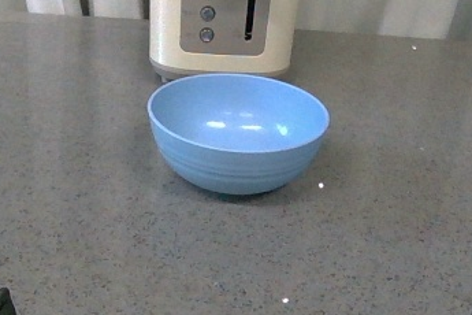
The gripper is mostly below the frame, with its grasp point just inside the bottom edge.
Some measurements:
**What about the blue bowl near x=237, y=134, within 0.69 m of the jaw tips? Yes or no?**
Yes.

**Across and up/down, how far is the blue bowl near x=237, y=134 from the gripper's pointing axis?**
Right 0.035 m and down 0.121 m.

